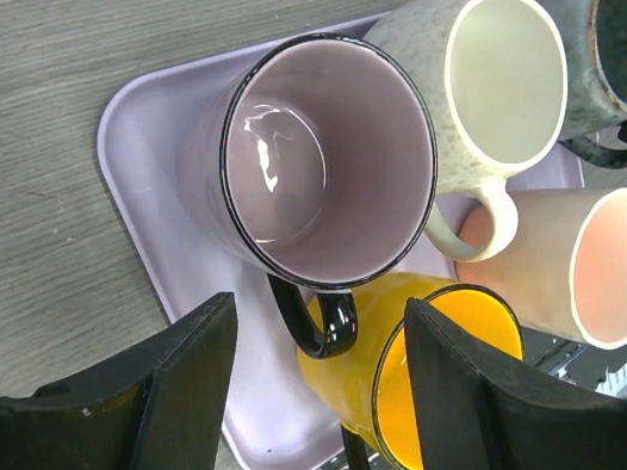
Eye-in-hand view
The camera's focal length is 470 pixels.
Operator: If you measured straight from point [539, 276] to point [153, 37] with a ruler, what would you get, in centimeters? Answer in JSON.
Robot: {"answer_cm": 22.3}
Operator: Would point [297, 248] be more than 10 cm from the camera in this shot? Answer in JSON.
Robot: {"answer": true}
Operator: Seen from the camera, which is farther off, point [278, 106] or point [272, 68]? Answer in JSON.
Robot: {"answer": "point [278, 106]"}
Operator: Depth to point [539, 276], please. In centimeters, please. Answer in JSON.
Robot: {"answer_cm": 24.1}
